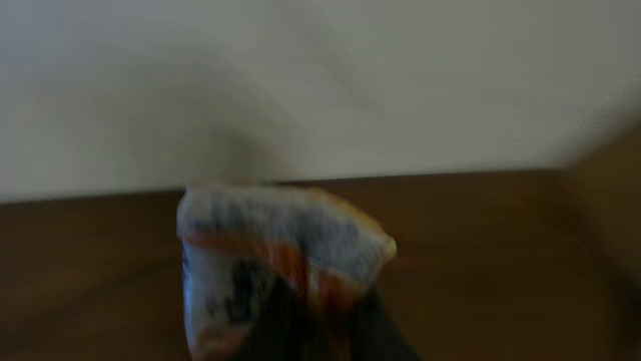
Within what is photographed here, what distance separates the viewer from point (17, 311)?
0.220 m

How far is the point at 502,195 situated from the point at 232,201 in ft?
1.548

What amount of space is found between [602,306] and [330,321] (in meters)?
0.514

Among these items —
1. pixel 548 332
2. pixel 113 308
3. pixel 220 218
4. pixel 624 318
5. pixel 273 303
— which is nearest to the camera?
pixel 273 303

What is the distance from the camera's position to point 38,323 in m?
0.220

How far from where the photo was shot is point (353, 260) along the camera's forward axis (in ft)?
0.258

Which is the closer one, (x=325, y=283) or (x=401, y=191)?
(x=325, y=283)

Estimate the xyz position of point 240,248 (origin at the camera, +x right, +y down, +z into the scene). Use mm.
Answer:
(-21, 19, 91)

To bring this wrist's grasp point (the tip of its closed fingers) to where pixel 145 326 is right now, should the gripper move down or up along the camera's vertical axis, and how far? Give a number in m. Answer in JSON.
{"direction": "down", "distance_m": 0.073}

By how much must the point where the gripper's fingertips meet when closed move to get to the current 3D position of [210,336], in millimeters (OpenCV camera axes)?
(-31, 11, 0)

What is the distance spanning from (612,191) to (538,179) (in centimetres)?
9.3

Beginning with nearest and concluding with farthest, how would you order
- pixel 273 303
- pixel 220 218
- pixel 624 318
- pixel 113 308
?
pixel 273 303, pixel 220 218, pixel 113 308, pixel 624 318

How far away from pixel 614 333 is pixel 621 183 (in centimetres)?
21.2

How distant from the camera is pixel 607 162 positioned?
480 mm

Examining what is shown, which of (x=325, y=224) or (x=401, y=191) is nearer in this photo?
(x=325, y=224)

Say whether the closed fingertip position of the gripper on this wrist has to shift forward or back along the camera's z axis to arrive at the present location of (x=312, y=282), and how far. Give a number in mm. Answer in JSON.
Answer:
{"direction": "back", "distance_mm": 18}

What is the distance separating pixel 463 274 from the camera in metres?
0.365

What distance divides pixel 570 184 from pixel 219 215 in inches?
24.42

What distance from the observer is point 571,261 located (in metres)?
0.439

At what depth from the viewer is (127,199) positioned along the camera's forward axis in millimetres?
288

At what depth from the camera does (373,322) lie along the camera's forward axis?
0.067m

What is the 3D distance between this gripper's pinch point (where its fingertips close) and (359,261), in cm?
2.4

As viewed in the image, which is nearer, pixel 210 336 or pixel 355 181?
pixel 210 336

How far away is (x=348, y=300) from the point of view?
7.2cm

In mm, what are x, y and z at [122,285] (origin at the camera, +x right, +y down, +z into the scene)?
(-151, 82, 249)

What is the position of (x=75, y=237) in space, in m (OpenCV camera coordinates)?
(-0.193, 0.046, 0.257)

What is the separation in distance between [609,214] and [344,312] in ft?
1.963
